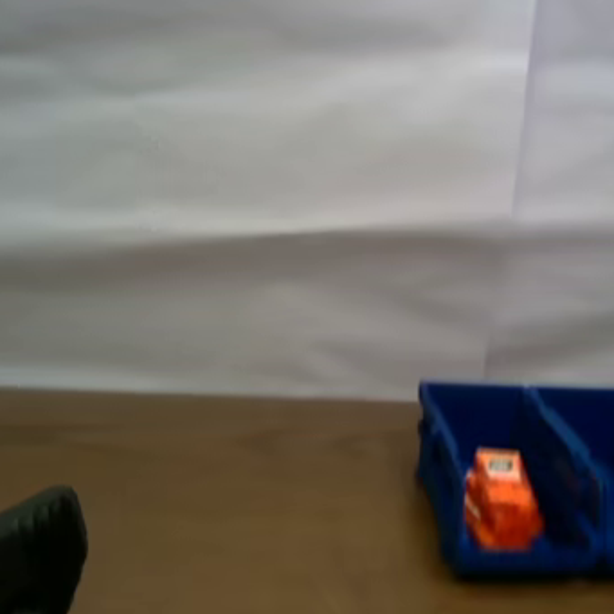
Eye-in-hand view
how far left or right do the fingers have to go to be in line with the orange candy seen at (499, 501)
Answer in centimetres. Roughly is fine.
9cm to the right
How far in the gripper's pointing direction does the orange candy seen at (499, 501) lie beyond the fingertips? Answer in centimetres. Roughly is fine.
25cm
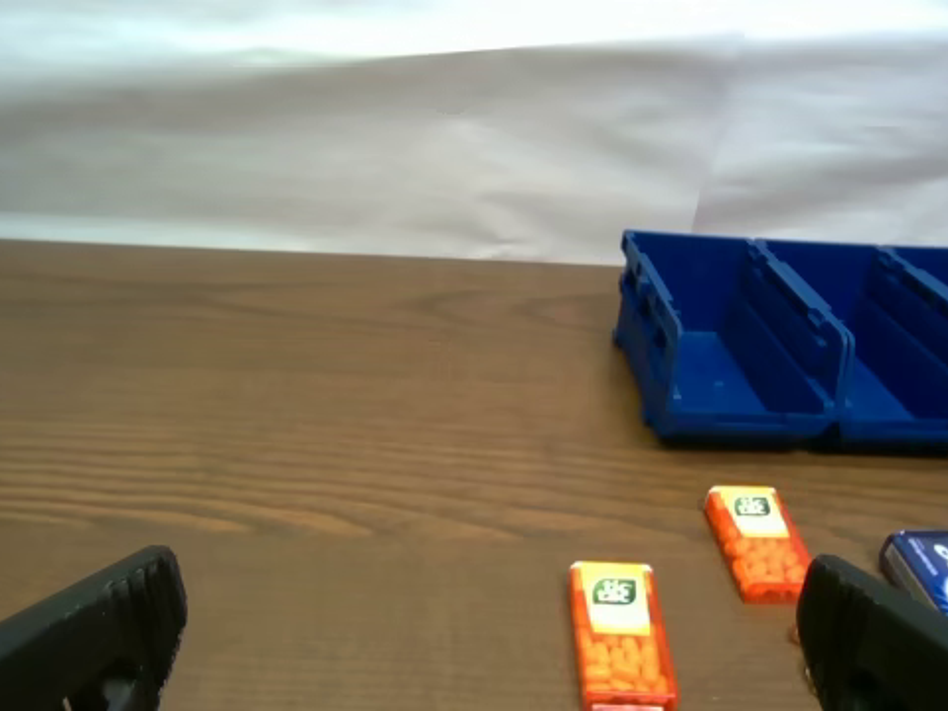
how far left or right do the fingers have to go to be in line with the orange box seen at (621, 632)
Answer in centimetres. Roughly is fine.
5cm to the right
How far in the gripper's pointing direction does the orange box seen at (621, 632) lie beyond the fingertips? Answer in centimetres. Roughly is fine.
12cm
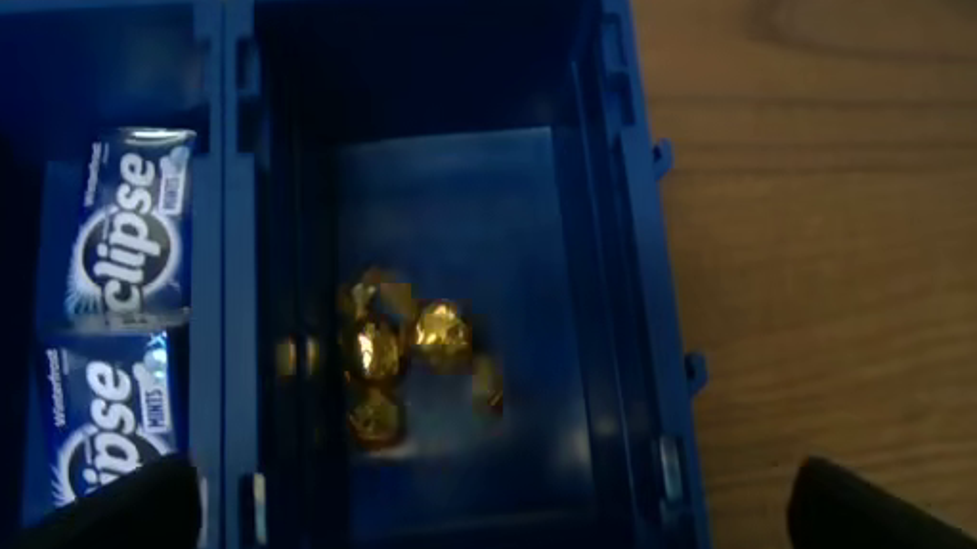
how far left or right do the fingers have to go to be in line with the blue packs seen at (119, 243)
Answer in centimetres. Roughly is fine.
12cm to the left
How far in the gripper's pointing direction does the blue packs seen at (119, 243) lie beyond the fingertips? Answer in centimetres. Roughly is fine.
9cm
